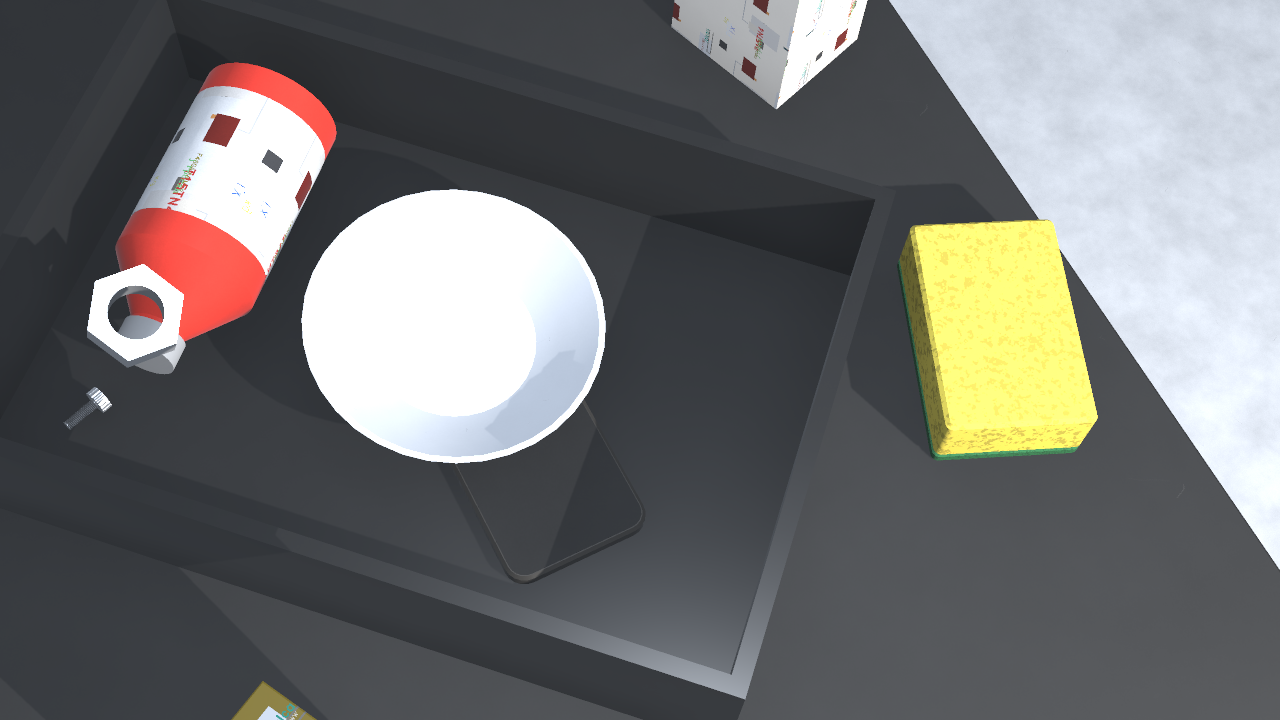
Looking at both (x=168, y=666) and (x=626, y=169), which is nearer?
(x=168, y=666)

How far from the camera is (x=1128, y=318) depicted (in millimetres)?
1819

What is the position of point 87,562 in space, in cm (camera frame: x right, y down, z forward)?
(-25.3, 9.3, 78.5)

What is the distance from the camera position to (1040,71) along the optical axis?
6.444ft

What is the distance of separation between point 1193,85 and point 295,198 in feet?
4.630

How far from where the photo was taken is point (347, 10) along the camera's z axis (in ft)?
3.077

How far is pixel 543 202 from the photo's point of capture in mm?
884

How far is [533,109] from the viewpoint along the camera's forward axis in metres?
0.834

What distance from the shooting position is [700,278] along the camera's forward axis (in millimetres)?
869

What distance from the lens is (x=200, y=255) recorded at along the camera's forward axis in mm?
785

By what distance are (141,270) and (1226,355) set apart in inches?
52.67

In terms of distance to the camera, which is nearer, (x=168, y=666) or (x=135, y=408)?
(x=168, y=666)

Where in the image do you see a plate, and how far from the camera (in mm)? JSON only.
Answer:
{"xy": [453, 326], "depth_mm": 829}

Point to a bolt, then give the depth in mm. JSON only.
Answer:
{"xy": [88, 408], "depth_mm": 809}

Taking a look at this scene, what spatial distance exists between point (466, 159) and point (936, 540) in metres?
0.309

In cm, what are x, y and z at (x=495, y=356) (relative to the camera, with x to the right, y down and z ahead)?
(-7.0, -0.2, 82.6)

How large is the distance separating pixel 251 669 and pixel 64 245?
0.742ft

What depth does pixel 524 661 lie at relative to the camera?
745mm

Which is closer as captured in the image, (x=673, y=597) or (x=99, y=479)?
(x=99, y=479)
